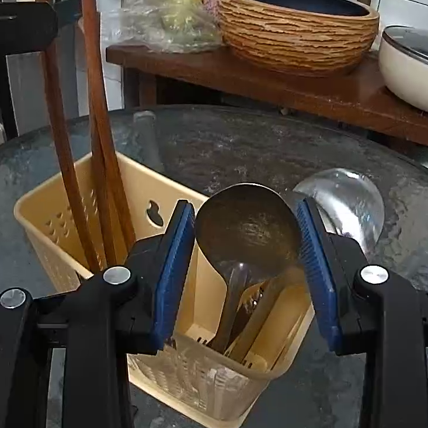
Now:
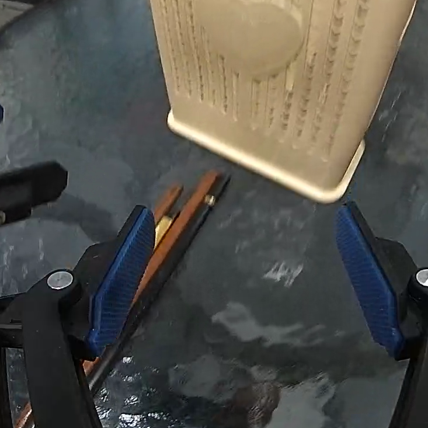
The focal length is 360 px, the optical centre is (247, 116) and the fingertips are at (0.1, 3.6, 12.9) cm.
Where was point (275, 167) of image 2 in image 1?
[179, 402]
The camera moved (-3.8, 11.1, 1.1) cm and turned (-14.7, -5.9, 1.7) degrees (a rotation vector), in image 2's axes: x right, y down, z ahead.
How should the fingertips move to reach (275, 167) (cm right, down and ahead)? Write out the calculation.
Match in image 1: (179, 402)
Lens distortion: too large to triangulate
Depth: about 21.8 cm
Right of the camera = (x - centre x) * depth / focal length = (275 - 247) * 21.8 / 360 = 1.7 cm
Down from the camera = (y - centre y) * depth / focal length = (167 - 116) * 21.8 / 360 = 3.1 cm
From the fingertips = (right, down, depth) - fingertips = (1.7, 3.1, 21.8) - (0.1, 3.6, 12.9) = (1.6, -0.5, 8.9) cm
Between the fingers? no
